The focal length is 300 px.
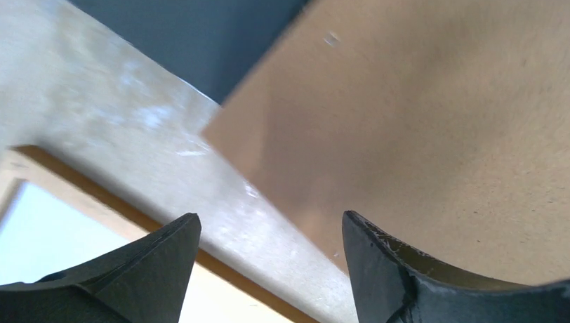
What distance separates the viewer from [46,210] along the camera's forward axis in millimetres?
226

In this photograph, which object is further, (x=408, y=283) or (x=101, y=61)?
(x=101, y=61)

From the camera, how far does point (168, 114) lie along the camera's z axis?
0.716 ft

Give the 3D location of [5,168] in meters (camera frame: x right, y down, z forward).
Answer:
(-0.192, 0.005, 0.207)

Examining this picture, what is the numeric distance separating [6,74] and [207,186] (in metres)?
0.16

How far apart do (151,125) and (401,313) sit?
0.20 m

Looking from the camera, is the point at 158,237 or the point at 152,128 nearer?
the point at 158,237

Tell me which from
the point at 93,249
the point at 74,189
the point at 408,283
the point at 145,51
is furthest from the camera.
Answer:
the point at 93,249

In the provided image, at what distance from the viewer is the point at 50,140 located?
0.22 m

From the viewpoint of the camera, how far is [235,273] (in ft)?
0.76

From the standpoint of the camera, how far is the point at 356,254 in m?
0.12

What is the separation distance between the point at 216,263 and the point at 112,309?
165mm

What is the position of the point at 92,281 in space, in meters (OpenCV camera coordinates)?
(-0.042, 0.026, 0.065)

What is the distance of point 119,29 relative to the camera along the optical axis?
16.8 centimetres

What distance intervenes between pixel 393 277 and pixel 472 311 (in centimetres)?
3.4

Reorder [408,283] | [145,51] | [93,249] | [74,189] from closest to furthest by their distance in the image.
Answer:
[408,283] → [145,51] → [74,189] → [93,249]

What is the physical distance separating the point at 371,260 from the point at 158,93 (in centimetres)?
18.5

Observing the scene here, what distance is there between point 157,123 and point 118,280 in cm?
16.5

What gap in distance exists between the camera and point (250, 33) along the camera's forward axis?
17.0cm

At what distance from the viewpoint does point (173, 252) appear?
0.11 m

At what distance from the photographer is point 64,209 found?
0.741 feet

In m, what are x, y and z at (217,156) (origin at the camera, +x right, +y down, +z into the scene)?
(-0.050, -0.003, 0.222)

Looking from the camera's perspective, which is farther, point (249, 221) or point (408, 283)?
point (249, 221)
